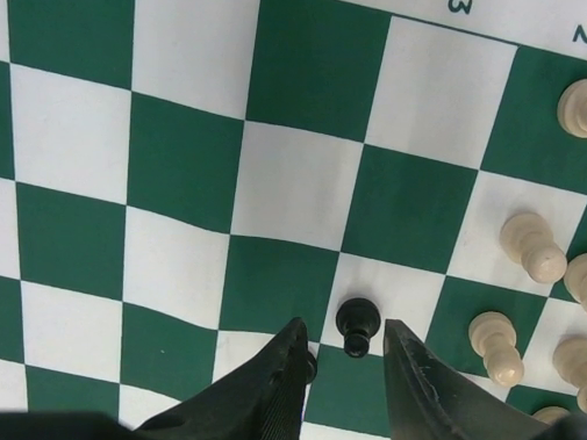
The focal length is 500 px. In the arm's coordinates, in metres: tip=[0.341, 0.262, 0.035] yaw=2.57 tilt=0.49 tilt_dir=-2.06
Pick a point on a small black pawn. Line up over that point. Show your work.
Small black pawn: at (359, 319)
Where the gripper would land: (350, 290)
Error right in the image ≈ 0.003 m
Error up in the image ≈ -0.008 m
Image right, in the arm's axes = (cos(yaw), sin(yaw)) = (cos(2.57), sin(2.57)) = (-0.841, 0.541)
Image up, in the arm's axes = (-sin(yaw), cos(yaw)) = (-0.541, -0.841)
Move = error right · image right + error up · image up = 0.003 · (-0.841, 0.541) + (-0.008) · (-0.541, -0.841) = (0.002, 0.008) m
Goal = tip + move = (0.341, 0.262) + (0.002, 0.008) = (0.343, 0.270) m
Distance to move = √(0.002² + 0.008²) = 0.008 m
Lined up already (within 0.02 m)? 0.008 < 0.02, so yes
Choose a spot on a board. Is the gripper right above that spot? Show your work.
Board: at (256, 152)
Where the gripper would land: (350, 290)
Error right in the image ≈ -0.029 m
Error up in the image ≈ 0.048 m
Image right, in the arm's axes = (cos(yaw), sin(yaw)) = (cos(2.57), sin(2.57)) = (-0.841, 0.541)
Image up, in the arm's axes = (-sin(yaw), cos(yaw)) = (-0.541, -0.841)
Move = error right · image right + error up · image up = -0.029 · (-0.841, 0.541) + 0.048 · (-0.541, -0.841) = (-0.002, -0.056) m
Goal = tip + move = (0.341, 0.262) + (-0.002, -0.056) = (0.339, 0.206) m
Distance to move = √((-0.002)² + (-0.056)²) = 0.056 m
Lined up (within 0.02 m)? 0.056 ≥ 0.02, so no
